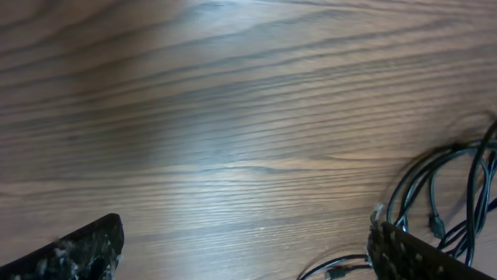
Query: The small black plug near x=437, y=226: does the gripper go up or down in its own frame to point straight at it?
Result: Down
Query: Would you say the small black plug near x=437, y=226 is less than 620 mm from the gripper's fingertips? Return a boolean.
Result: True
